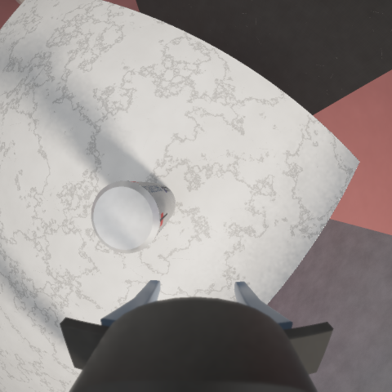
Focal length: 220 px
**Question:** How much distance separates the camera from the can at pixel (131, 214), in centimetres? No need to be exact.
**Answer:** 15

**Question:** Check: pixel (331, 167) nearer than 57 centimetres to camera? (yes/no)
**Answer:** Yes.

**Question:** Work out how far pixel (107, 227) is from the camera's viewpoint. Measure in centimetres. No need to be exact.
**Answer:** 15

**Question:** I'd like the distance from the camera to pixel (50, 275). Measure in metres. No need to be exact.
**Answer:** 0.29

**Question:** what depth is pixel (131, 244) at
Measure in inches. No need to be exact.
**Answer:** 6

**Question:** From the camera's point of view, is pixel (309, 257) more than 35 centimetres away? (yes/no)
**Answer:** Yes.

